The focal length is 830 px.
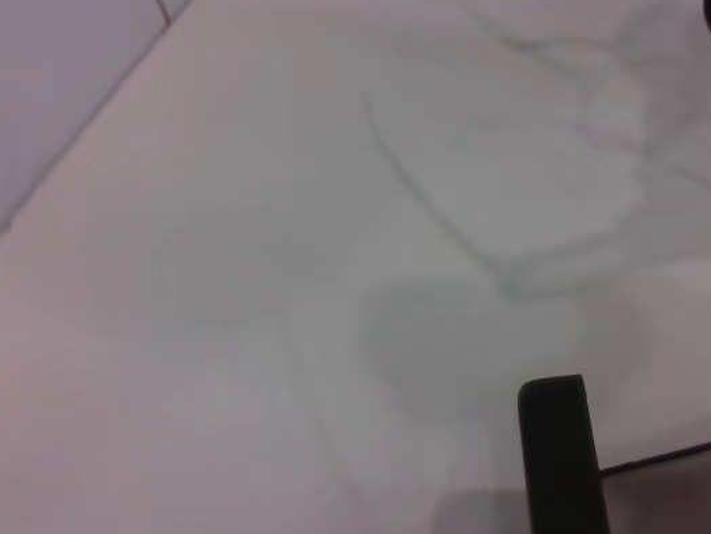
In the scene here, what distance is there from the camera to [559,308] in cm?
30.5

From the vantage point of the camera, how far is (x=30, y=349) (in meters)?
0.329

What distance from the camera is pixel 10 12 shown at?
0.329 metres

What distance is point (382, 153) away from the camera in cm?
35.8

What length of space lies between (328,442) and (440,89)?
0.170 m

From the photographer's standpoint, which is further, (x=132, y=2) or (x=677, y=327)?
(x=132, y=2)

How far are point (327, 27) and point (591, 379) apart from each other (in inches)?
8.59

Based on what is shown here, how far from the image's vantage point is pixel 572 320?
302 mm

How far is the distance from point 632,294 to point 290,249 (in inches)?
5.24

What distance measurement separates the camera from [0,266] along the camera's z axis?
1.150 feet

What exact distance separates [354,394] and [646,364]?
103mm

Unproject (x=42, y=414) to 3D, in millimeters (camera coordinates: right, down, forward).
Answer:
(-117, 56, 314)

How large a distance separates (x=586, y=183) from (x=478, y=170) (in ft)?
0.142

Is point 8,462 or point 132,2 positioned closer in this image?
point 8,462

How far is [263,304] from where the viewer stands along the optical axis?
32.4cm

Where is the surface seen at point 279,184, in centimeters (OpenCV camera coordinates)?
(-3.2, -3.5, 35.6)

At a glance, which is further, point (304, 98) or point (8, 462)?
point (304, 98)

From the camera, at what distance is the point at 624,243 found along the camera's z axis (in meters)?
0.316

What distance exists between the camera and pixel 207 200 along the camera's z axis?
1.169 ft

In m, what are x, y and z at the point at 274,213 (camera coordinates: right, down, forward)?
(-0.034, -0.022, 0.348)

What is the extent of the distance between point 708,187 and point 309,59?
0.187 metres
